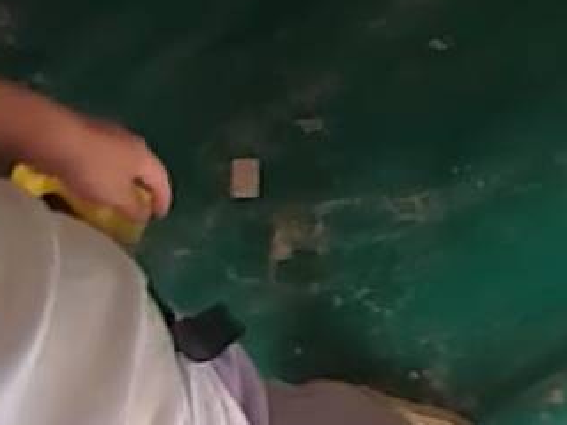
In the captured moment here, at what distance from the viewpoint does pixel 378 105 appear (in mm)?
1602

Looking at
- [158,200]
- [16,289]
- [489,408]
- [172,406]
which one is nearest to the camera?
[16,289]

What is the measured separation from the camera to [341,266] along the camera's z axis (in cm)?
155.1

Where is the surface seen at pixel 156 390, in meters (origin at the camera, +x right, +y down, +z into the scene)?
(-0.066, 0.094, 0.539)

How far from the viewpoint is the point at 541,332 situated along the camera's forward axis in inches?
58.32

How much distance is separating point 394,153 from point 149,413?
3.617ft

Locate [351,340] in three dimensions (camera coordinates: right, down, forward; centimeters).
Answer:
(10.5, 19.5, 153.0)

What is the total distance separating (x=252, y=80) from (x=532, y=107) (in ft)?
1.47

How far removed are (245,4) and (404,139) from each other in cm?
34.1

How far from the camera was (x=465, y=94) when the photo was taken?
1581 millimetres

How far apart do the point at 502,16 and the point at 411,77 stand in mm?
174

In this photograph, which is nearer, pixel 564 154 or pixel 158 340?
pixel 158 340

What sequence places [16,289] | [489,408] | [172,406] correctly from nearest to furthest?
[16,289], [172,406], [489,408]

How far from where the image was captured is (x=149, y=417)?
1.722 feet

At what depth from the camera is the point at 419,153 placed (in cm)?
157.6

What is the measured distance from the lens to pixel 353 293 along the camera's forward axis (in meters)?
1.53

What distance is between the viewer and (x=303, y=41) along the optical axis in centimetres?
163.8

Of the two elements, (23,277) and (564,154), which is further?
(564,154)

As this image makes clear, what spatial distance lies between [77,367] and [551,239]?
1.14 meters

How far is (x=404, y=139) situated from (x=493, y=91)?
158mm

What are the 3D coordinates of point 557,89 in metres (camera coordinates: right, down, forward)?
(0.432, -0.195, 1.564)

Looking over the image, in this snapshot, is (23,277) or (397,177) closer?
(23,277)

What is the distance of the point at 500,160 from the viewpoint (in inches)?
60.86
